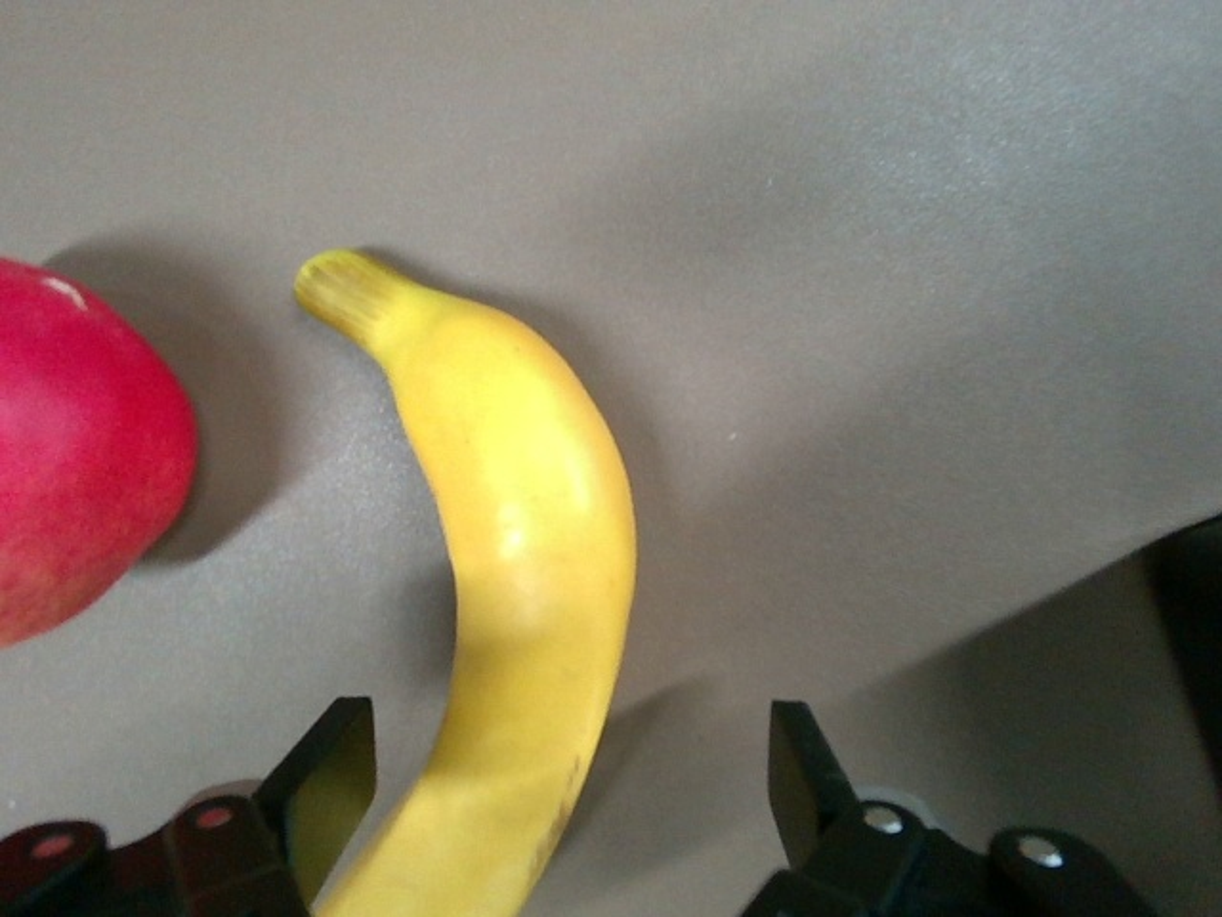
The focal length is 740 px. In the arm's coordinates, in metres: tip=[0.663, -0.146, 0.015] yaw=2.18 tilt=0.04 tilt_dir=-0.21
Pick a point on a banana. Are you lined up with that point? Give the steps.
Banana: pixel (510, 440)
Going straight down, the gripper lands at: (570, 746)
Error right in the picture ~ -0.008 m
Error up in the picture ~ 0.070 m
Picture right, in the arm's axes = (cos(yaw), sin(yaw)) = (cos(2.18), sin(2.18)) = (-0.572, 0.820)
Picture up, in the arm's axes = (-sin(yaw), cos(yaw)) = (-0.820, -0.572)
Move = error right * picture right + error up * picture up = -0.008 * (-0.572, 0.820) + 0.070 * (-0.820, -0.572) = (-0.053, -0.047) m
New position = tip + move = (0.663, -0.146) + (-0.053, -0.047) = (0.610, -0.193) m
Length of the move = sqrt((-0.053)**2 + (-0.047)**2) = 0.071 m
Lined up (within 0.02 m)? 0.071 >= 0.02, so no
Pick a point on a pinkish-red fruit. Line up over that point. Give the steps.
Pinkish-red fruit: pixel (96, 415)
Going straight down, the gripper lands at: (570, 746)
Error right in the picture ~ -0.079 m
Error up in the picture ~ 0.077 m
Picture right, in the arm's axes = (cos(yaw), sin(yaw)) = (cos(2.18), sin(2.18)) = (-0.572, 0.820)
Picture up, in the arm's axes = (-sin(yaw), cos(yaw)) = (-0.820, -0.572)
Move = error right * picture right + error up * picture up = -0.079 * (-0.572, 0.820) + 0.077 * (-0.820, -0.572) = (-0.018, -0.109) m
New position = tip + move = (0.663, -0.146) + (-0.018, -0.109) = (0.645, -0.255) m
Length of the move = sqrt((-0.018)**2 + (-0.109)**2) = 0.110 m
Lined up already (within 0.02 m)? 0.110 >= 0.02, so no
